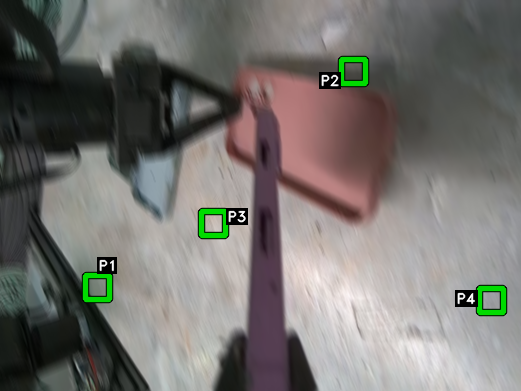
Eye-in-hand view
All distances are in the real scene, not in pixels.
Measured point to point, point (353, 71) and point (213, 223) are 7 inches apart.
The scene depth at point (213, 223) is 13 inches.
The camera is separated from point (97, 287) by 20 inches.
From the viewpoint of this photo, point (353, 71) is 9 inches away.
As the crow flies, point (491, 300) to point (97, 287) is 19 inches.
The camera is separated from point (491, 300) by 7 inches.
